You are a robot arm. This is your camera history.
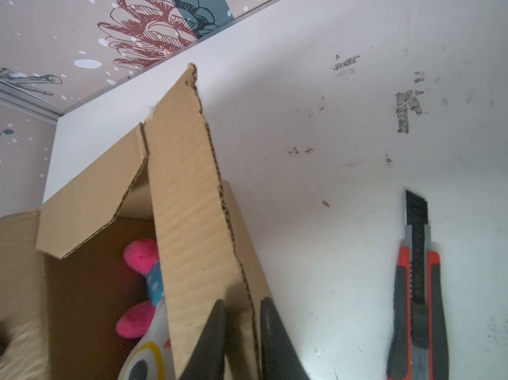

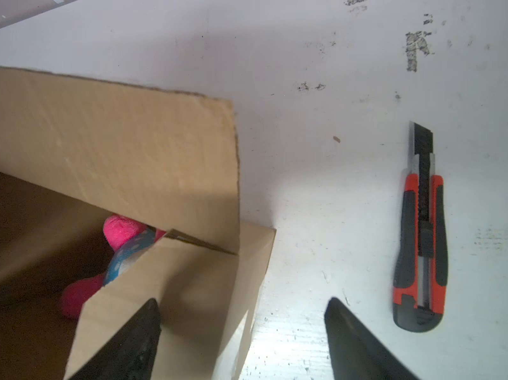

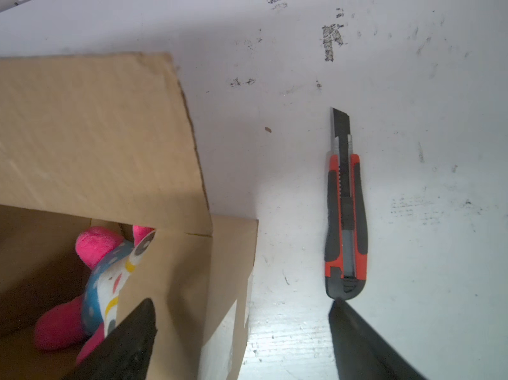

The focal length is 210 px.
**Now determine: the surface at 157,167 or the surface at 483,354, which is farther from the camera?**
The surface at 483,354.

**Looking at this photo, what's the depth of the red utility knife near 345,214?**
Roughly 0.225 metres.

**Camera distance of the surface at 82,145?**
Roughly 0.071 metres.

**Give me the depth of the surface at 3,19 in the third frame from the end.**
Roughly 0.384 metres.

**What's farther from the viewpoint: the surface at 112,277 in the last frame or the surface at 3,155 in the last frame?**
The surface at 112,277 in the last frame.

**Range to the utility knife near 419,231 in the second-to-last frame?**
Roughly 0.216 metres.

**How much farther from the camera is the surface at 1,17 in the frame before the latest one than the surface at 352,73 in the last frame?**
0.185 metres.

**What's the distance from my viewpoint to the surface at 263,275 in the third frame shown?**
Roughly 0.245 metres.

